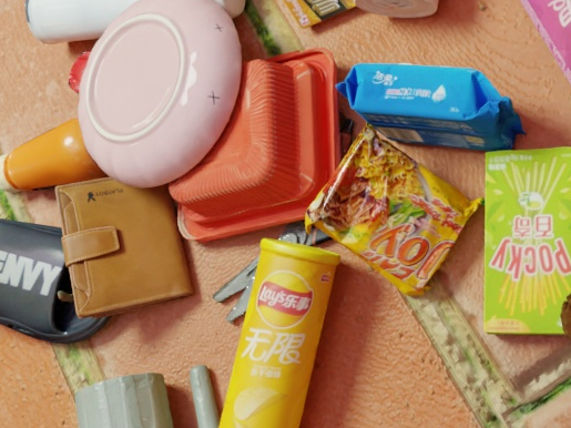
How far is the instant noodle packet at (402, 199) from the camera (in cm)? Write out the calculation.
Endpoints: (336, 172), (450, 251)
Actual span ~ 12.0 cm
Span in the image = sqrt((450 - 336)**2 + (251 - 172)**2) = 139 px
Focal length ~ 1020 px
Depth = focal length * actual span / span in the image = 1020 * 12.0 / 139 = 88.1 cm
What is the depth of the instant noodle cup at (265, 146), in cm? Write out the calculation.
Endpoints: (322, 50), (202, 242)
Actual span ~ 21.0 cm
Span in the image = sqrt((322 - 202)**2 + (242 - 50)**2) = 226 px
Depth = focal length * actual span / span in the image = 1020 * 21.0 / 226 = 94.8 cm
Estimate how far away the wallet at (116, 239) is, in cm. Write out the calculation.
Endpoints: (105, 177), (132, 308)
Actual span ~ 12.6 cm
Span in the image = sqrt((132 - 105)**2 + (308 - 177)**2) = 134 px
Depth = focal length * actual span / span in the image = 1020 * 12.6 / 134 = 95.9 cm
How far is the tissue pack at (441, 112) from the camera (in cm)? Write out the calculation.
Endpoints: (340, 94), (514, 107)
Actual span ~ 15.2 cm
Span in the image = sqrt((514 - 340)**2 + (107 - 94)**2) = 174 px
Depth = focal length * actual span / span in the image = 1020 * 15.2 / 174 = 89.1 cm
